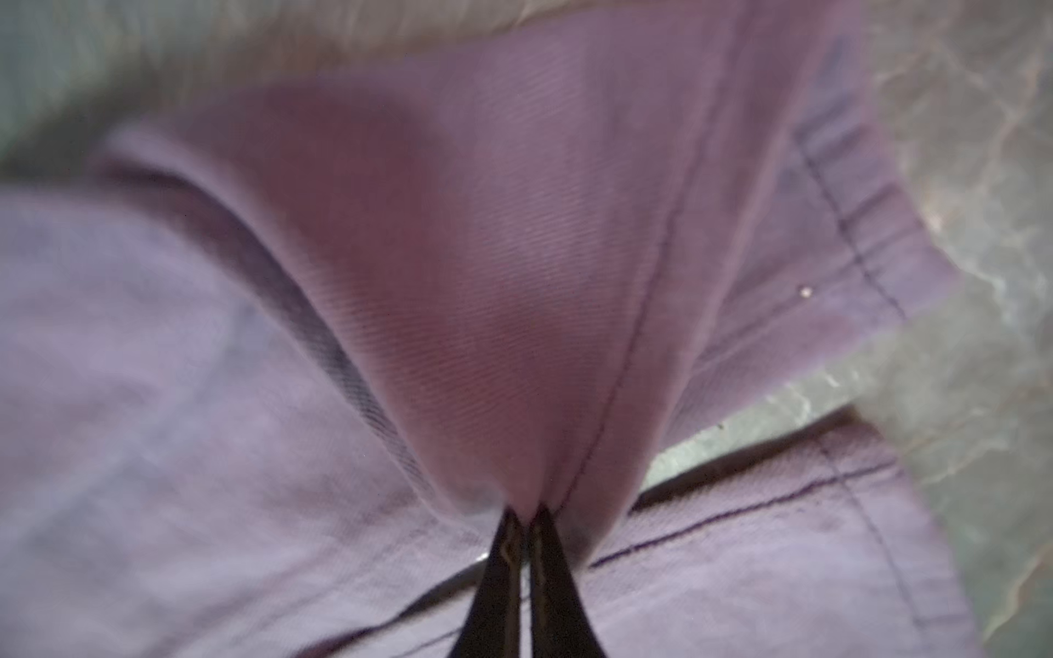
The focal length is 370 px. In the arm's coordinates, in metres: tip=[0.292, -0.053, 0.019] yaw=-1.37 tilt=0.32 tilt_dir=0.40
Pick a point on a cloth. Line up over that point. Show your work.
Cloth: pixel (627, 206)
Where the gripper would land: (522, 534)
Error right in the picture ~ 0.023 m
Error up in the picture ~ 0.077 m
Picture right, in the arm's axes = (cos(yaw), sin(yaw)) = (cos(-1.37), sin(-1.37)) = (0.199, -0.980)
Picture up, in the arm's axes = (-sin(yaw), cos(yaw)) = (0.980, 0.199)
Move = error right * picture right + error up * picture up = 0.023 * (0.199, -0.980) + 0.077 * (0.980, 0.199) = (0.080, -0.007) m
Goal = tip + move = (0.292, -0.053) + (0.080, -0.007) = (0.372, -0.060) m
Length of the move = sqrt(0.080**2 + (-0.007)**2) = 0.080 m
Lined up before moving (within 0.02 m)? 0.080 >= 0.02, so no
